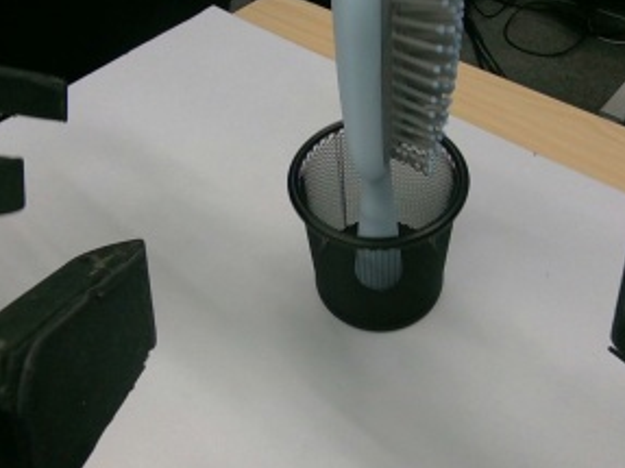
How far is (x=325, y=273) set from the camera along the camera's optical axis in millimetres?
264

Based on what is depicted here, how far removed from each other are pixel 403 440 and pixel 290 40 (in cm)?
43.4

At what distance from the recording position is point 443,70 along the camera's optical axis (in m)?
0.156

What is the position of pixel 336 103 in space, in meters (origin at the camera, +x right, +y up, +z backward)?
(0.022, 0.118, -0.423)

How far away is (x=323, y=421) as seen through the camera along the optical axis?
0.263 m

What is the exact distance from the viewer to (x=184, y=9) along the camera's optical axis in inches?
53.22

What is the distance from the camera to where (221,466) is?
0.256 metres

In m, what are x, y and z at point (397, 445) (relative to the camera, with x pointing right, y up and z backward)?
(0.045, -0.112, -0.250)

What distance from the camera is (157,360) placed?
295 millimetres

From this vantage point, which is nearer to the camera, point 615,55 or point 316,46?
point 316,46

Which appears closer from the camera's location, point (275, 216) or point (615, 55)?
point (275, 216)

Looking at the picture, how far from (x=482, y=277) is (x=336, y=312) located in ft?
0.321

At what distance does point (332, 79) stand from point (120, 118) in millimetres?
198

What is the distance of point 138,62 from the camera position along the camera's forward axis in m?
0.492

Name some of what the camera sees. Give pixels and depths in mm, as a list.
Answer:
- cup (380, 264): 229 mm

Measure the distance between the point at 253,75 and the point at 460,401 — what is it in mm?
347

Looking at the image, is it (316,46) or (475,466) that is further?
(316,46)

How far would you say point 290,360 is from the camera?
11.24 inches
